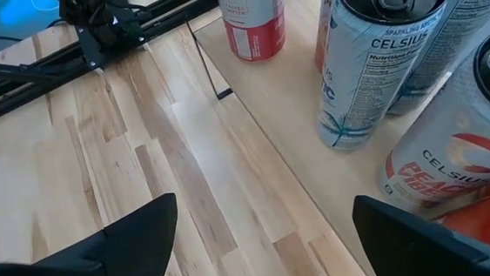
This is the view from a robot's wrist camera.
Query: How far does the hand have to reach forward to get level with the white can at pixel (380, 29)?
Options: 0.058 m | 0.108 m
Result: 0.058 m
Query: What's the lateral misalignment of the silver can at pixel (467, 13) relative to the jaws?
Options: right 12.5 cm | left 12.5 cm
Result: right 12.5 cm
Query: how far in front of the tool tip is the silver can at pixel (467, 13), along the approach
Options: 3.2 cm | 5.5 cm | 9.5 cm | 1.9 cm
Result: 9.5 cm
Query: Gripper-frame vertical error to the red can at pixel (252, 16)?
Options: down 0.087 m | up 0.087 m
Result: up 0.087 m
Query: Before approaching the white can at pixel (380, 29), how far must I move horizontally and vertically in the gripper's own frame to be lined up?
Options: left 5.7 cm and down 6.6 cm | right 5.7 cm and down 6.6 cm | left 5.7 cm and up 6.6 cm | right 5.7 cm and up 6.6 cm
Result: right 5.7 cm and up 6.6 cm
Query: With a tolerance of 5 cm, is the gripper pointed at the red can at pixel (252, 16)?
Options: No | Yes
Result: No
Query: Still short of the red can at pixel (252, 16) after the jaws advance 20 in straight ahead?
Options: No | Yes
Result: No
